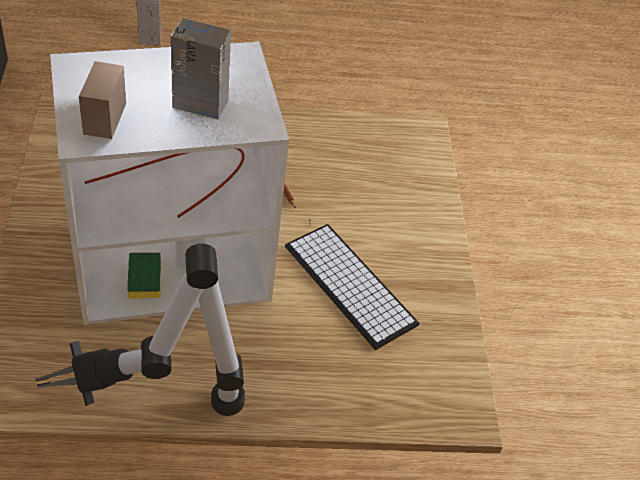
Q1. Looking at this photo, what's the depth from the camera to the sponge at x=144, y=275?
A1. ~6.9 ft.

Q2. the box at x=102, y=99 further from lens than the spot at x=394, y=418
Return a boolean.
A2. False

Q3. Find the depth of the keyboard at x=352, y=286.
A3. ~7.1 ft.

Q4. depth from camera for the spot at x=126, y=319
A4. ~6.8 ft.

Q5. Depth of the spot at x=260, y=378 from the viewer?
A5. ~6.6 ft.

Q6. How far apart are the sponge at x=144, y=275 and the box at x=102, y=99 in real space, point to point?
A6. ~1.8 ft.

